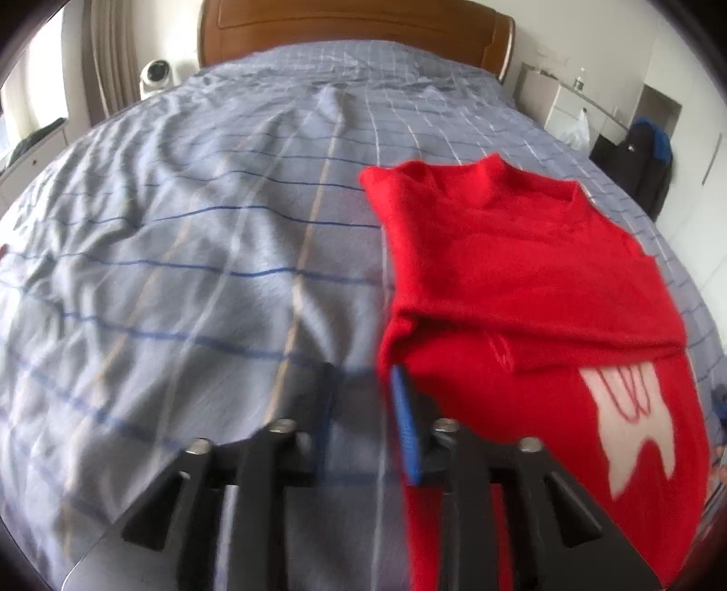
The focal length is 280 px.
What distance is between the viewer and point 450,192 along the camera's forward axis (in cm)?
22.6

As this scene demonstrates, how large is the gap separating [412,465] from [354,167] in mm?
243

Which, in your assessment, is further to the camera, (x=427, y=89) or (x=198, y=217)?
(x=427, y=89)

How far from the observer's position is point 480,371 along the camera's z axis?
12.0 cm

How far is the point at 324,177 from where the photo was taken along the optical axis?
0.224m

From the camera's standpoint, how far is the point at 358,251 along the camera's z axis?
16.9 cm

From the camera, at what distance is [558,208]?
0.793 ft

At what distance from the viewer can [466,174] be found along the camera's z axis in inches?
9.71

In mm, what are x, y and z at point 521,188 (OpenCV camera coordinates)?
(175, -122, 252)

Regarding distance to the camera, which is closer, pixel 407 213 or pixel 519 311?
pixel 519 311

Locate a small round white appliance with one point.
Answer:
(157,74)

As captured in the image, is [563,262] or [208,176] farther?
[208,176]

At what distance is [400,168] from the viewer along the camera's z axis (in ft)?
0.727

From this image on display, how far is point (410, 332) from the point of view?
5.05 inches

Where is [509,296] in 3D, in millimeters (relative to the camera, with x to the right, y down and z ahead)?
(84, -2, 143)

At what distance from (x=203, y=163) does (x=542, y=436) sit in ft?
1.111

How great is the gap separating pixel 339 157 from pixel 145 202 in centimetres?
19.2

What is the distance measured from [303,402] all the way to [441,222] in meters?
0.145
